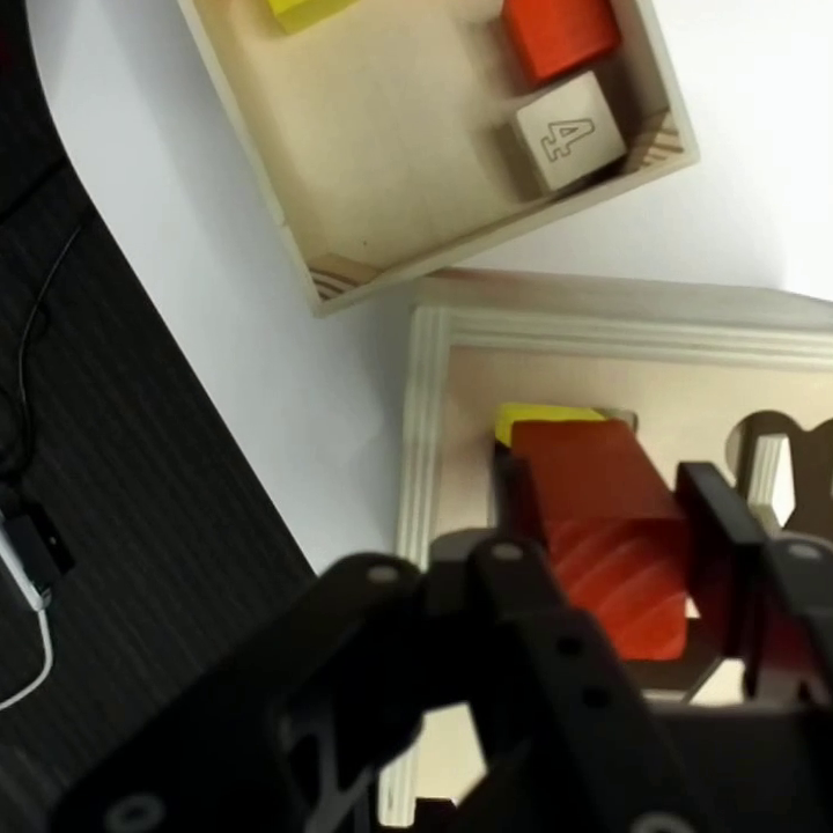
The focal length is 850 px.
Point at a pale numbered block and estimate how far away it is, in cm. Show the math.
Location: (569, 134)
Edges: (548, 89), (589, 173)
Apparent span = sqrt((589 - 548)^2 + (173 - 89)^2) = 93 px
True span: about 3.1 cm
Depth = focal length * true span / apparent span = 850 * 3.1 / 93 = 28.3 cm
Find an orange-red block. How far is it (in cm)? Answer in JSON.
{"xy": [591, 446], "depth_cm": 18.8}
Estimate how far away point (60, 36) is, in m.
0.312
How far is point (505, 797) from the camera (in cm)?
8.4
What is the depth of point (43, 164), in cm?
108.3
